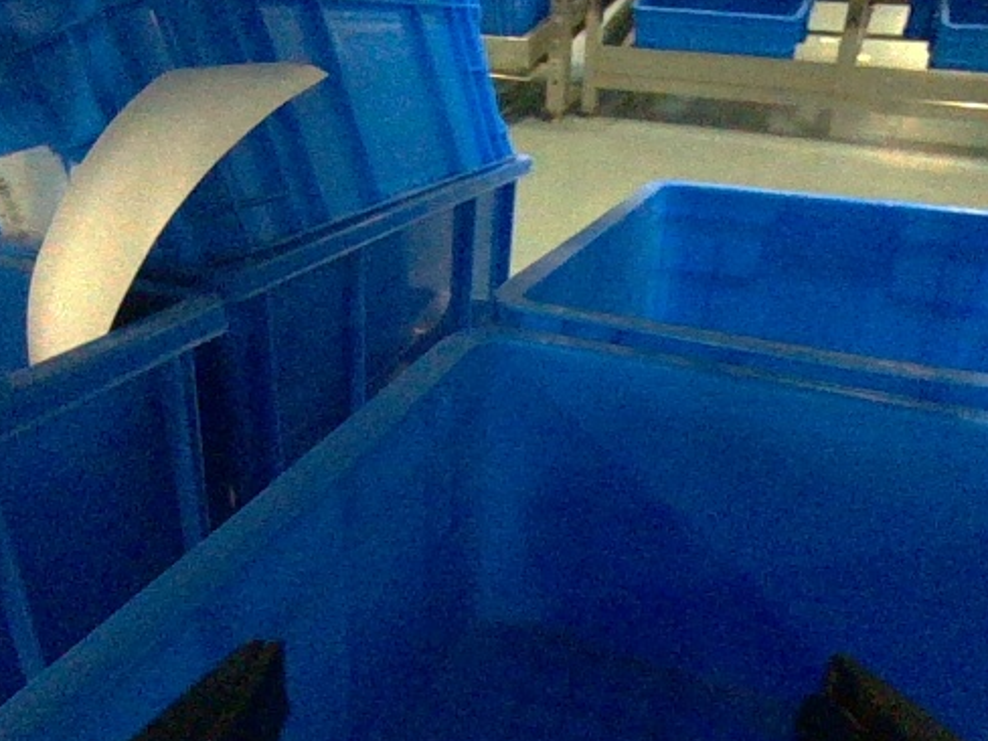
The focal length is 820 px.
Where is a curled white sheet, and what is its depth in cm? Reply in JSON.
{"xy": [126, 197], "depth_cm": 34.9}
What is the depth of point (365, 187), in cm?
52.9
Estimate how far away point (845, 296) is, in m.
0.69
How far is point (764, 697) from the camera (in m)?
0.39
